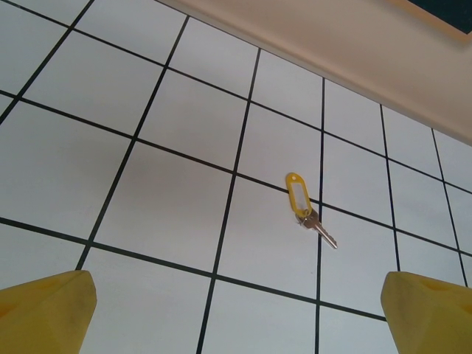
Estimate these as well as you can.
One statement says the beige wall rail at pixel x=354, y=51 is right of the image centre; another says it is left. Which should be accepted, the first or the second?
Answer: the first
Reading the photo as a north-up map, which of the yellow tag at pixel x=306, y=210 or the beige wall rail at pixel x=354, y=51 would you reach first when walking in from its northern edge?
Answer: the beige wall rail
